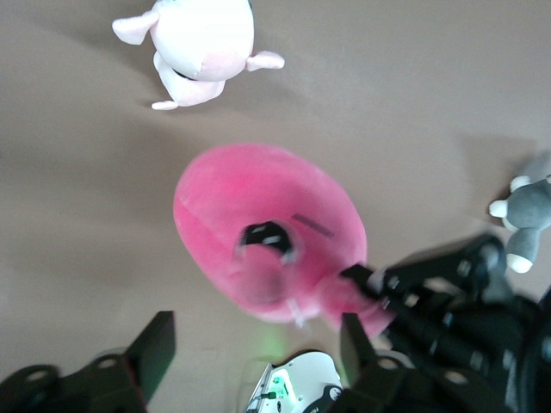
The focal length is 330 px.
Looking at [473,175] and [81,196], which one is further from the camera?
[473,175]

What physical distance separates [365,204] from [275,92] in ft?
0.921

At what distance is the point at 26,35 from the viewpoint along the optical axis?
0.396 meters

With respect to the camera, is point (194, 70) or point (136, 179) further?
point (136, 179)

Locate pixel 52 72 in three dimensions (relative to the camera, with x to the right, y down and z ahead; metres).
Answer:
(-0.284, -0.174, 0.417)

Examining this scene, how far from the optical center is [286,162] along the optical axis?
0.965 ft

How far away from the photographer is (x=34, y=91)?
0.419m

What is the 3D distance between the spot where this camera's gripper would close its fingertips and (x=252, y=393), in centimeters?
69.7

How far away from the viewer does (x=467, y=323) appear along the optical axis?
0.193 metres

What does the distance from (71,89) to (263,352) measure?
0.597m

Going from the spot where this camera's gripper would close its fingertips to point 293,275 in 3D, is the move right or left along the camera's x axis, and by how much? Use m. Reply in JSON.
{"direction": "right", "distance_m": 0.022}

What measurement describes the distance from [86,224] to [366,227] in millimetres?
500

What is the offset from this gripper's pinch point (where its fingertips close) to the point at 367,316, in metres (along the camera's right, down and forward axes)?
(0.071, 0.010, 0.061)

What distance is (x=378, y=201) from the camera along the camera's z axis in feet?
2.164

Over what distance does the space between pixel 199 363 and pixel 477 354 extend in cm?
60.8

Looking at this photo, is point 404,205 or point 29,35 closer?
point 29,35

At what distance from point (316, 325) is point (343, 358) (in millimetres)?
625

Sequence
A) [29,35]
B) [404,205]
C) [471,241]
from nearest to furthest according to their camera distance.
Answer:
1. [471,241]
2. [29,35]
3. [404,205]

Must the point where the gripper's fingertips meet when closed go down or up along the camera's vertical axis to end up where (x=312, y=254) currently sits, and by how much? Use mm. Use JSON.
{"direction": "up", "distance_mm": 27}

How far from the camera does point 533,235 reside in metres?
0.737

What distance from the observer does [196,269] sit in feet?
1.939

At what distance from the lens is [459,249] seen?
198 mm

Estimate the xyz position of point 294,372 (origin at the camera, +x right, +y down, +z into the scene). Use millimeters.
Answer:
(37, 358, 733)

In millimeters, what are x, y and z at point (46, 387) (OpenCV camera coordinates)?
(-68, 52, 98)

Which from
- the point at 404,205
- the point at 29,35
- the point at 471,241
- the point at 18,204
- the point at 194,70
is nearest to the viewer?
the point at 471,241

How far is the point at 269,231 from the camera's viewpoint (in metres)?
0.270

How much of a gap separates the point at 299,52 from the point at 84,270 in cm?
47.9
